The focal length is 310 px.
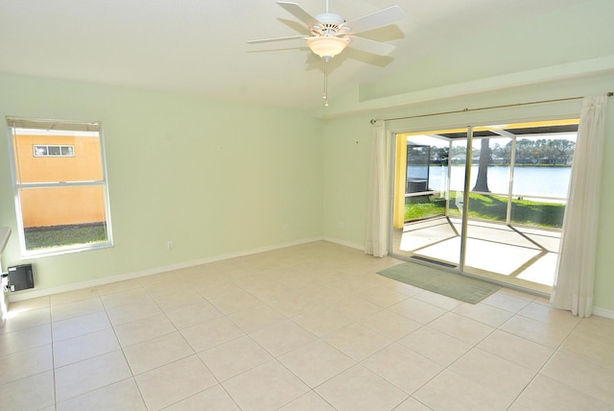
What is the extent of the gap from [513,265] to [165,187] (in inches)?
205

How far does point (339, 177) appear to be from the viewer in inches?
238

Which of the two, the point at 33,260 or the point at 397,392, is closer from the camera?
the point at 397,392

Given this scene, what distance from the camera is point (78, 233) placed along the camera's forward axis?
403 centimetres

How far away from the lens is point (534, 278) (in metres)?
4.09

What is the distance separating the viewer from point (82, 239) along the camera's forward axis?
405 centimetres

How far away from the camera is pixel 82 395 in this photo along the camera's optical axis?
2127 millimetres

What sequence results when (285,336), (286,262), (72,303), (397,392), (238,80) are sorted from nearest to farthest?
(397,392), (285,336), (72,303), (238,80), (286,262)

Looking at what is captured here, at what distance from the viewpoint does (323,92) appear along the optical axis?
5168 millimetres

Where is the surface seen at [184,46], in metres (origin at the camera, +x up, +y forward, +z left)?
(1.69, 3.29, 1.31)

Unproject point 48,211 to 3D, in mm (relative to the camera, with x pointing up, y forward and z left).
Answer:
(-77, 3795, 3188)

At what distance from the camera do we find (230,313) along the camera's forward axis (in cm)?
329

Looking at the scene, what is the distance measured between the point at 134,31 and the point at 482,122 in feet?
13.4

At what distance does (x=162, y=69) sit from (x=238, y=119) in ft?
5.01

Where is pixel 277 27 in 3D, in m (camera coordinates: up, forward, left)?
(1.82, 3.15, 0.30)

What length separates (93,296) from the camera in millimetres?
3742

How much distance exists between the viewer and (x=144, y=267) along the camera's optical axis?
441 centimetres

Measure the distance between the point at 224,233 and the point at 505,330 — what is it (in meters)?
3.99

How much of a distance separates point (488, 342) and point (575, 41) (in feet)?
10.4

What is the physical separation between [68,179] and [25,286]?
1.34 meters

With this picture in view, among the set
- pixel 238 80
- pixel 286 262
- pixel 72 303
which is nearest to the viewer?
pixel 72 303

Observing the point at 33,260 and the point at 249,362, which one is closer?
the point at 249,362

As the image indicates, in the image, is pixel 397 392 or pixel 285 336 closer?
pixel 397 392
